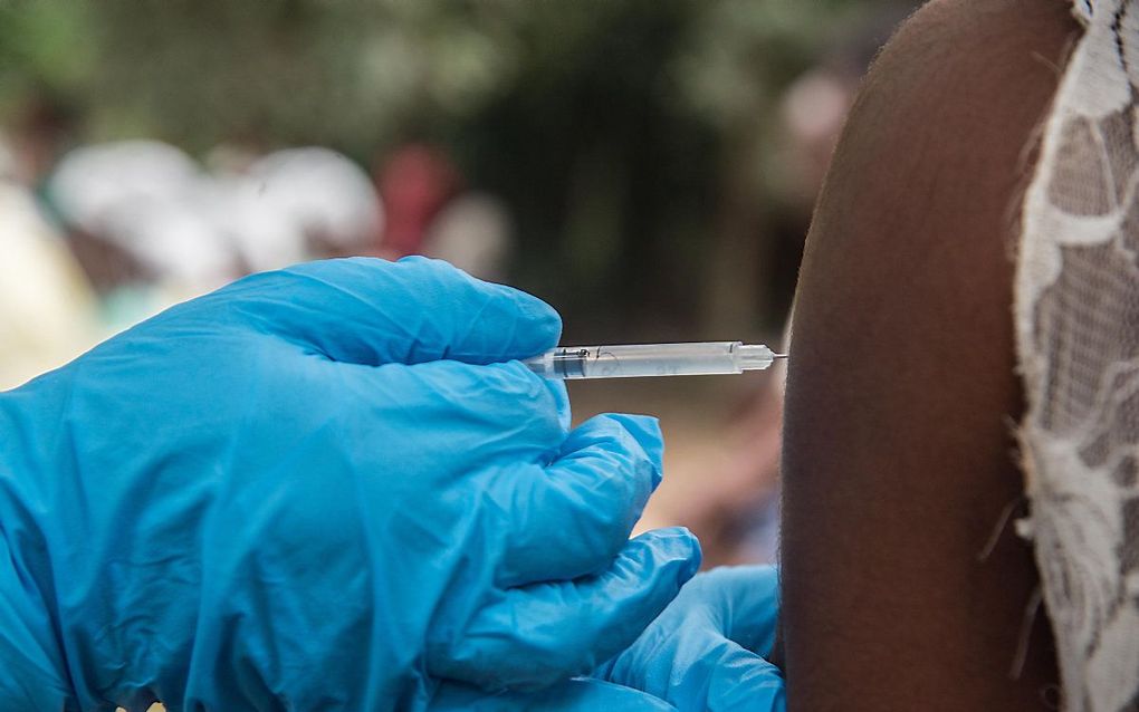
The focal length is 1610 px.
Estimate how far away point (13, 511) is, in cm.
30.8
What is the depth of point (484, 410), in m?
0.316
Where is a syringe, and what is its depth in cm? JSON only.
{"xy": [652, 362], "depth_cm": 36.1}
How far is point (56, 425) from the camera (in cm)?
31.4
